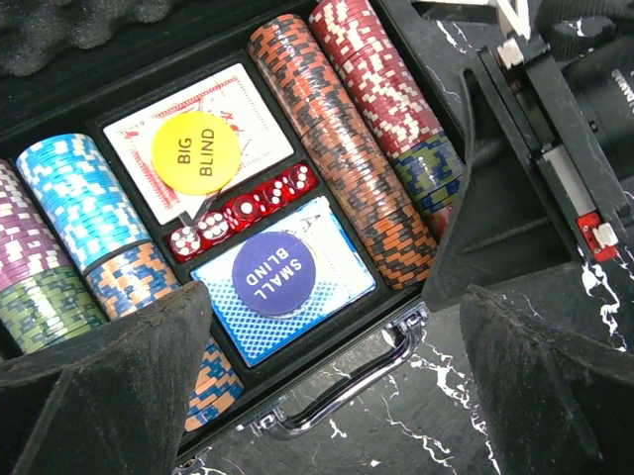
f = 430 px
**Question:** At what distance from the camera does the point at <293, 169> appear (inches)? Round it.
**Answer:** 10 in.

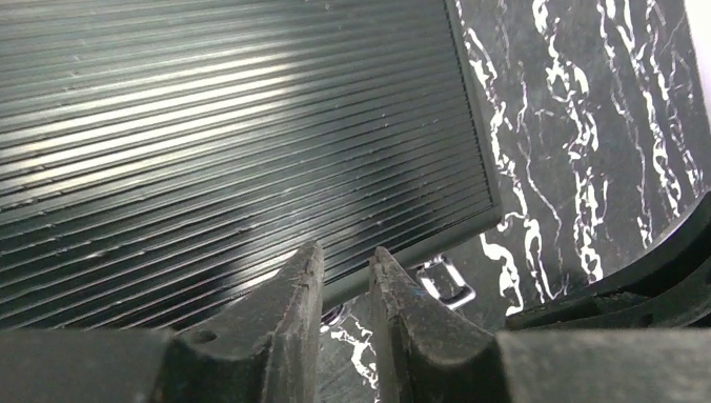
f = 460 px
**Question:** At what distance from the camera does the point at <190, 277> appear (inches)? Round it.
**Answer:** 7 in.

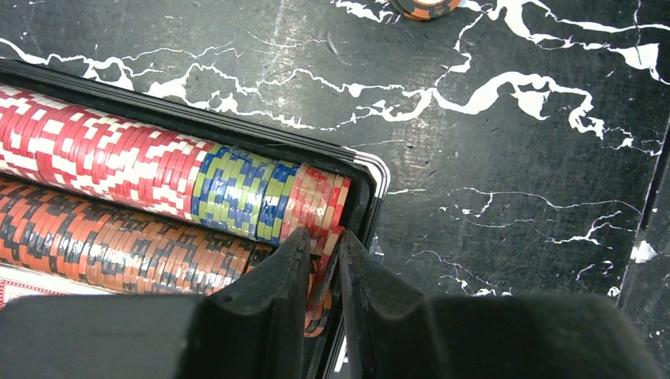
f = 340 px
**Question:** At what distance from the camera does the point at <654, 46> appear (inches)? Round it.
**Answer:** 7 in.

